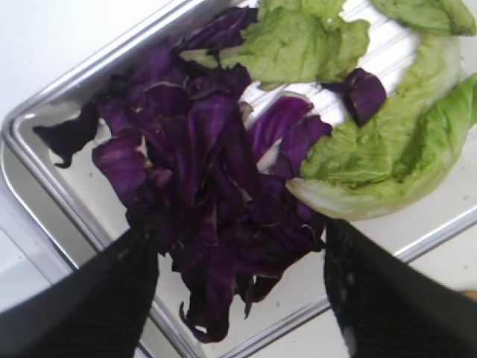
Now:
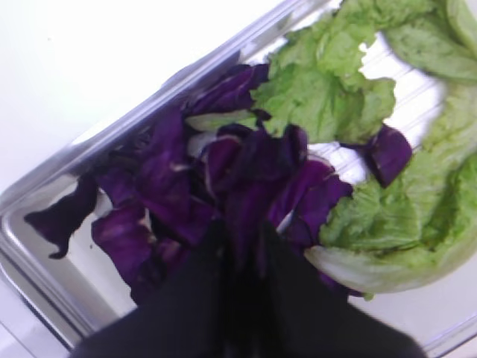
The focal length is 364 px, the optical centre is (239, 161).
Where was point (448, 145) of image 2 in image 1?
[419, 90]
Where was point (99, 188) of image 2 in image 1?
[100, 118]
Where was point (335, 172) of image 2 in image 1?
[315, 110]
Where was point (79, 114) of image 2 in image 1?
[83, 50]
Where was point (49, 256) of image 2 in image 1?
[55, 165]
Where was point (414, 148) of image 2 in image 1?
[388, 93]
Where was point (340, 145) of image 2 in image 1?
[321, 87]
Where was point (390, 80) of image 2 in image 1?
[366, 22]
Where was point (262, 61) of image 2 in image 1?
[254, 6]
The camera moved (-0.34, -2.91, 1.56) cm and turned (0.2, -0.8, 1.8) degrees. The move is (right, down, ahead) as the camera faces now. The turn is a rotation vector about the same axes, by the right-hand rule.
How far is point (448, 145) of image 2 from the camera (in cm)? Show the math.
In image 1: (419, 90)
Lens distortion: small
With the camera's turn undone = (419, 90) rotated by (-0.2, 0.8, -1.8) degrees = (423, 85)
Disparity in y = 85 - 145 = -60 px
Pixels from centre = 85 - 161 = -76 px
Depth = (focal length · move down - pixels from centre · move ahead) / disparity = (364 · (-2.91) - (-76) · 1.56) / (-60) = (-1059.24 - (-118.56)) / (-60) = -940.68 / (-60) = 15.7 cm
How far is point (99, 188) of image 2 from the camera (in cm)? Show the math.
In image 1: (100, 118)
Lens distortion: small
With the camera's turn undone = (100, 118) rotated by (-0.2, 0.8, -1.8) degrees = (105, 124)
Disparity in y = 124 - 188 = -64 px
Pixels from centre = 124 - 161 = -37 px
Depth = (focal length · move down - pixels from centre · move ahead) / disparity = (364 · (-2.91) - (-37) · 1.56) / (-64) = (-1059.24 - (-57.72)) / (-64) = -1001.52 / (-64) = 15.6 cm
